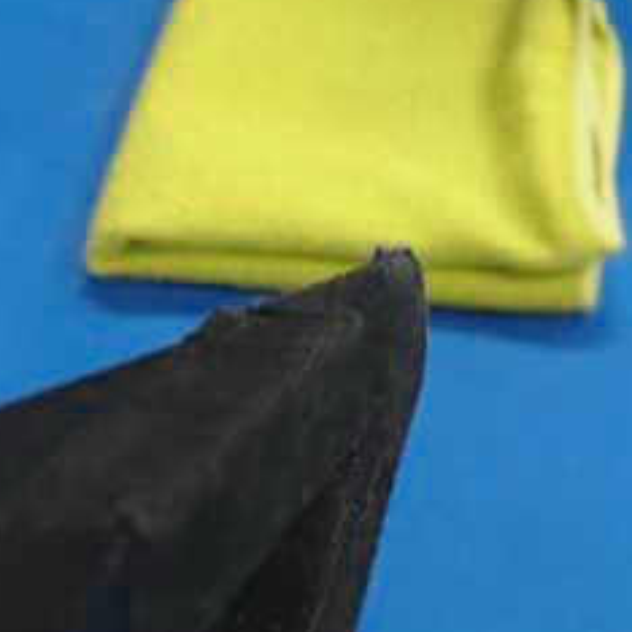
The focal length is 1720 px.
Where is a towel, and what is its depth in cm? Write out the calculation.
Position in the image: (376, 114)
Edges: (133, 99), (622, 128)
Span in the image = √((622 − 133)² + (128 − 99)²) = 490 px
Physical span ≈ 14.7 cm
Depth = focal length × physical span ÷ span in the image = 1720 × 14.7 ÷ 490 = 51.6 cm
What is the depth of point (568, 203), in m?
0.477
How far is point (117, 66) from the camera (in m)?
0.546
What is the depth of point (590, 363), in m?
0.468
